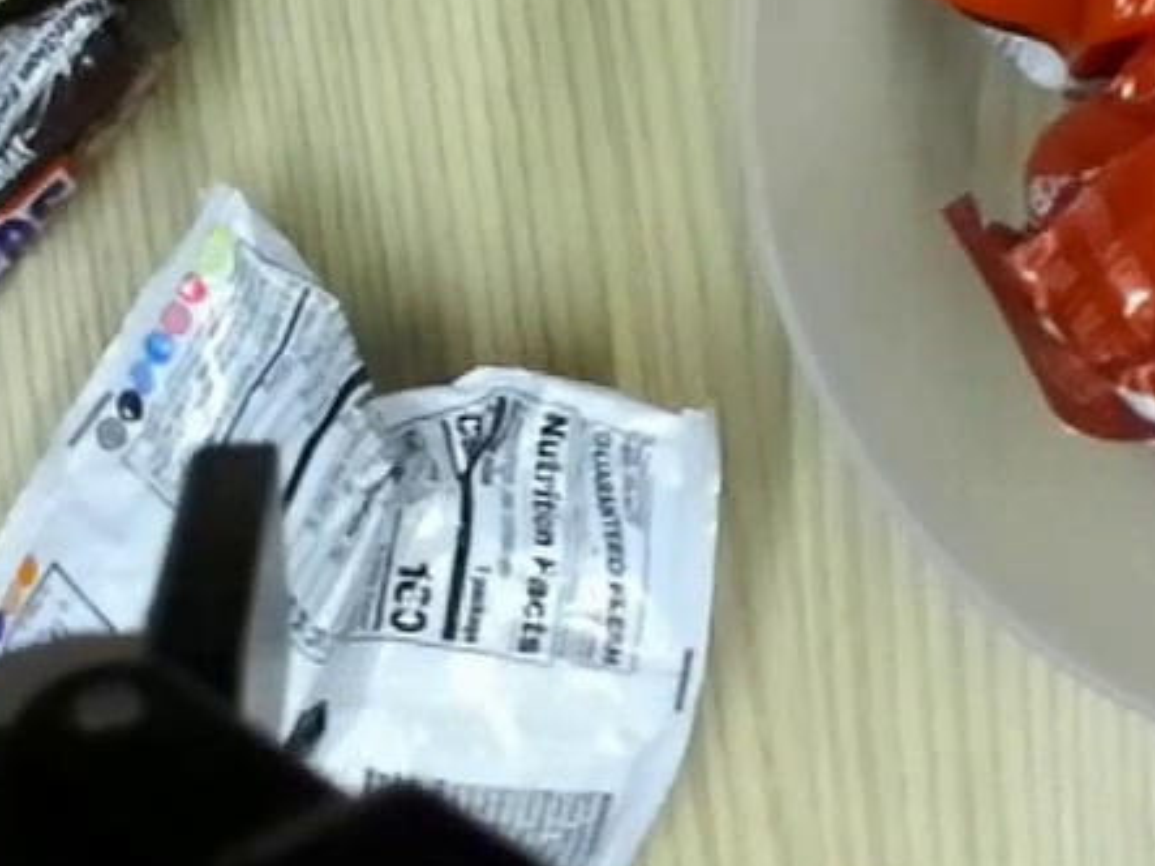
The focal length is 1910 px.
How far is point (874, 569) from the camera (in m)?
0.352
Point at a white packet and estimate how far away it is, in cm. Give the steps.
Location: (496, 499)
Endpoints: (56, 442), (685, 741)
Size in the image = √((685 - 56)² + (741 - 442)²) = 696 px
Physical size ≈ 12.1 cm
Depth = focal length × physical size / size in the image = 1910 × 12.1 / 696 = 33.2 cm
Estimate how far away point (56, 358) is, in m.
0.355
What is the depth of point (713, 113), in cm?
34.1
